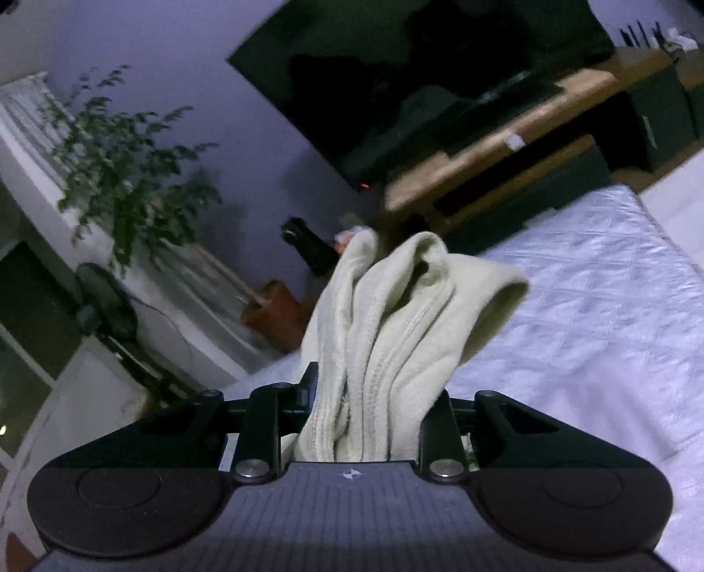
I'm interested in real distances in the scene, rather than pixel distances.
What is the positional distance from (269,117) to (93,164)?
0.782 m

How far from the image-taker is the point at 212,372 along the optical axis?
1.501m

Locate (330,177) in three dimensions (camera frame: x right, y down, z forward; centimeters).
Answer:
(-9.7, -51.6, 133.3)

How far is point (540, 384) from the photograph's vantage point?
0.844ft

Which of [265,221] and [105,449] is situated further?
[265,221]

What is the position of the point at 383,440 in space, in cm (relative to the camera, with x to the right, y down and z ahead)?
(0.8, 3.8, 8.3)

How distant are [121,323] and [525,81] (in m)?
1.826

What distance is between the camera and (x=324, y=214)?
4.694 feet

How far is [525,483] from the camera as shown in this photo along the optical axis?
4.7 cm

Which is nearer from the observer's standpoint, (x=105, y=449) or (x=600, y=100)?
(x=105, y=449)

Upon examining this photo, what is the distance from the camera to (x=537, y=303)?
0.350 meters

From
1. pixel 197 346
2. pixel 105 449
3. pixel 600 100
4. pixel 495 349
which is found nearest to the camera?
pixel 105 449

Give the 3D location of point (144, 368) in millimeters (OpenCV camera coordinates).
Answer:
(-938, 314, 1249)

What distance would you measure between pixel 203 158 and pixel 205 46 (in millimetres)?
528

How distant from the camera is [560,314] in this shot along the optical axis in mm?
316

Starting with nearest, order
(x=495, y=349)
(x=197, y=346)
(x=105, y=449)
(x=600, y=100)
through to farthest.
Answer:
(x=105, y=449), (x=495, y=349), (x=600, y=100), (x=197, y=346)

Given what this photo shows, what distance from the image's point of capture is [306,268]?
61.54 inches

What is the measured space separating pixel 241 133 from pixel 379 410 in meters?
1.444

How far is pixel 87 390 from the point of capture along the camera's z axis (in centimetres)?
200.0

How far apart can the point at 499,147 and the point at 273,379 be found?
0.811m

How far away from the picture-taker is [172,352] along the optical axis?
146.0cm

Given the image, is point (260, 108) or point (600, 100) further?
point (260, 108)

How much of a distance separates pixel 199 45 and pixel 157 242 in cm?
87.1
